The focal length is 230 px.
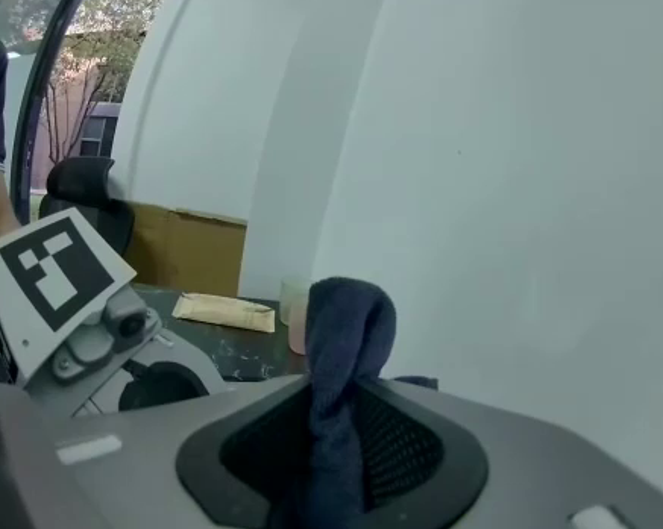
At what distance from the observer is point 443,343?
0.208m

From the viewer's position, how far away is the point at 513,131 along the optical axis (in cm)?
15.8

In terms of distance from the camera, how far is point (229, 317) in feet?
1.483

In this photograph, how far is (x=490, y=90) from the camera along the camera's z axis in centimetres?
17.8

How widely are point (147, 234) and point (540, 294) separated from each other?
1.101 metres

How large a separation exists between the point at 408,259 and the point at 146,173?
100.1cm

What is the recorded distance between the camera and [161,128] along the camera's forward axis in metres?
0.687

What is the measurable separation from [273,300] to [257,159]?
1.769 feet

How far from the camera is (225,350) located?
0.377 meters

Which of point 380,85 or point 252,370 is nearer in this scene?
point 252,370

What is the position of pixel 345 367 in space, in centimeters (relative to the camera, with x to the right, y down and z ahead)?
(0.6, 4.7, 9.9)

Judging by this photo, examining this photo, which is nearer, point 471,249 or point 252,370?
point 471,249

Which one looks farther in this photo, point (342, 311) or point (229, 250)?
point (229, 250)

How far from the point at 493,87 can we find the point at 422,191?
0.483 feet

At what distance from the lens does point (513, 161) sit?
16.0 cm

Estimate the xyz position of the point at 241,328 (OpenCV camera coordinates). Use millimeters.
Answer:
(-189, 134, 456)

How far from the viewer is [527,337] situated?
0.439 ft

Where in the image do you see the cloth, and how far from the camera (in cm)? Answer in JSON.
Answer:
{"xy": [337, 399], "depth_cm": 9.7}
